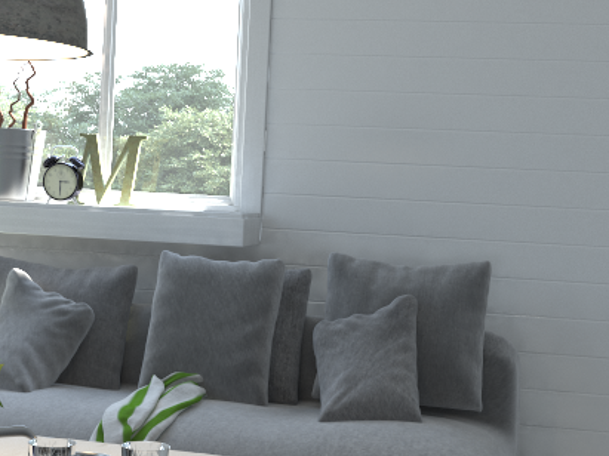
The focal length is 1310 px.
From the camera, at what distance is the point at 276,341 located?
5.04 meters

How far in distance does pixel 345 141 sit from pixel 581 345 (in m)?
1.27

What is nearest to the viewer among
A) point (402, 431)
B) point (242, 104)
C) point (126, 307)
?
point (402, 431)

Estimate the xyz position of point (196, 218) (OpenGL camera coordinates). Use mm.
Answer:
(-440, 39, -5330)

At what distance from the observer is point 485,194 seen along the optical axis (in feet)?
17.7

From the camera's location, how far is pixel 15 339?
4.97 metres

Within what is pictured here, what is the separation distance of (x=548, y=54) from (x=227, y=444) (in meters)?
2.13

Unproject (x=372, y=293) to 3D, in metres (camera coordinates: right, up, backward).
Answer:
(0.26, -0.25, -5.00)

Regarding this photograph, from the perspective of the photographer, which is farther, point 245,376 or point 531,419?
point 531,419

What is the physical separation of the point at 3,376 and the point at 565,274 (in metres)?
2.24

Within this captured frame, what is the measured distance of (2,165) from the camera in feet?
18.2

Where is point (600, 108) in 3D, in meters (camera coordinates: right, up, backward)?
(1.19, 0.48, -5.28)

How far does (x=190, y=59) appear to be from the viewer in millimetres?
5694

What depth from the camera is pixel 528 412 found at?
5369 mm

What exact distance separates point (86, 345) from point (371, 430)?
1311mm

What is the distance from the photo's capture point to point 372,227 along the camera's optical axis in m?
5.48

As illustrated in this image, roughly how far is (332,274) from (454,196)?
2.20ft

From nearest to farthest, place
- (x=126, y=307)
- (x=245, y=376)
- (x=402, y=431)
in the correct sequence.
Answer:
1. (x=402, y=431)
2. (x=245, y=376)
3. (x=126, y=307)

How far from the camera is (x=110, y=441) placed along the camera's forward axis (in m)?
4.28

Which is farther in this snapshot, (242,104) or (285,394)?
(242,104)

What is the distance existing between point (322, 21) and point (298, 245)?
0.95 meters

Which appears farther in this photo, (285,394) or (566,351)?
(566,351)

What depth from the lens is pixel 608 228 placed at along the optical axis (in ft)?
17.4
